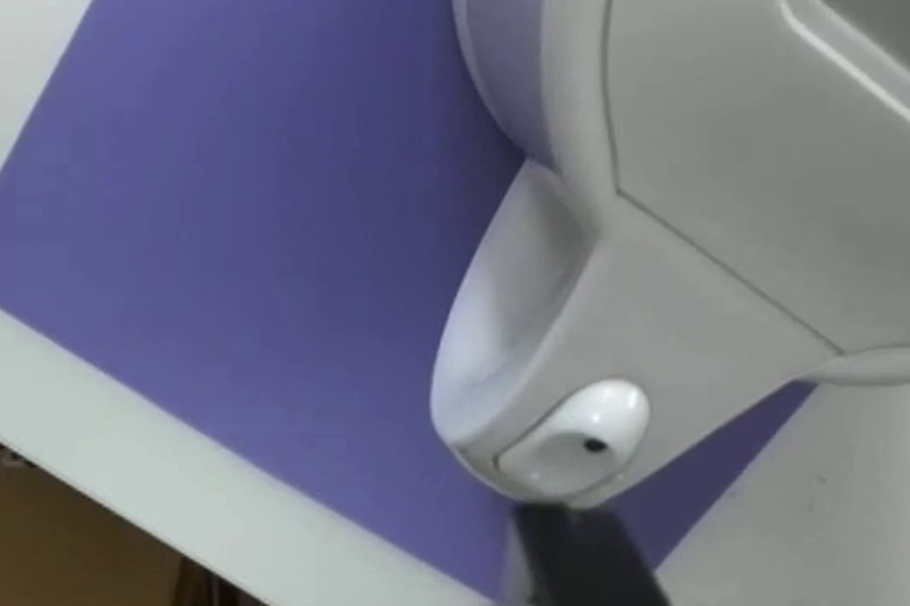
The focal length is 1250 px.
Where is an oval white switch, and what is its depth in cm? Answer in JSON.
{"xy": [571, 454], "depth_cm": 24.4}
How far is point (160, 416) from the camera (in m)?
0.421
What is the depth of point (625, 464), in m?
0.241
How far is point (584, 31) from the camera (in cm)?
19.9
